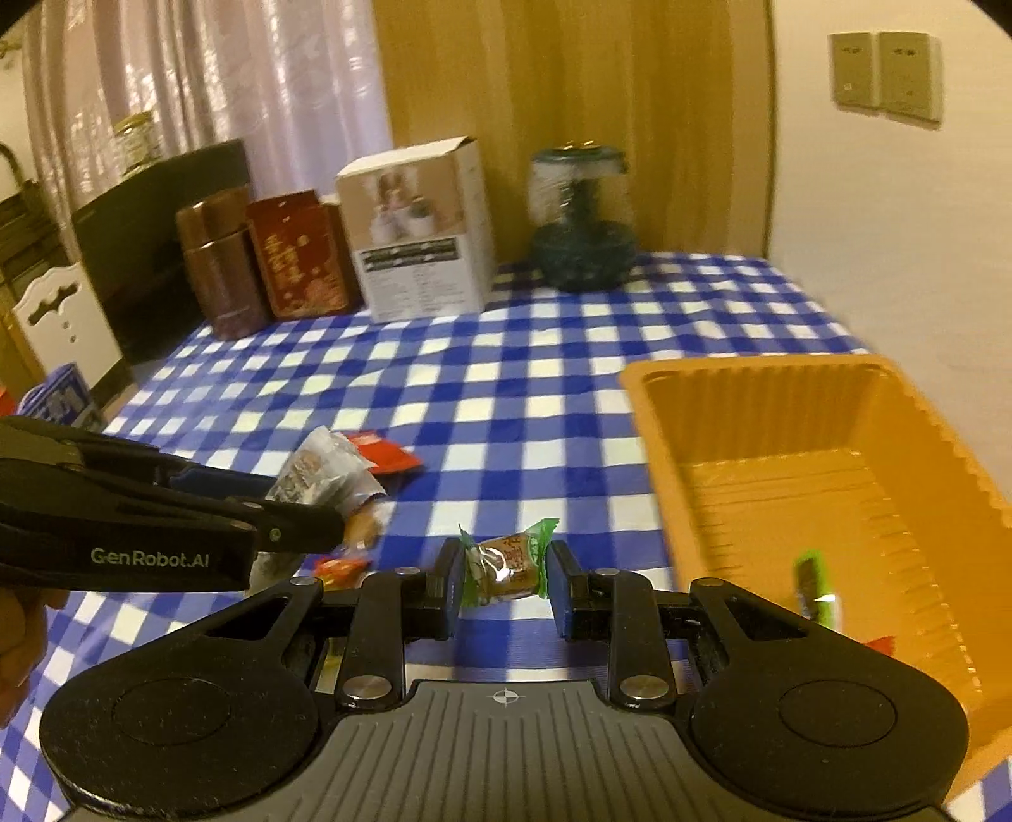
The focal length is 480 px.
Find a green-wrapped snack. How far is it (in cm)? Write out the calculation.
Location: (507, 566)
Endpoints: (507, 536), (514, 599)
Apparent span = √((514 − 507)² + (599 − 536)²) = 63 px
Real span ≈ 2.0 cm
Depth = focal length × real span ÷ apparent span = 480 × 2.0 ÷ 63 = 15.2 cm
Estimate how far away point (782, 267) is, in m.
0.55
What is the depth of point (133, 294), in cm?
71.1
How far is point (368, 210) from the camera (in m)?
0.45
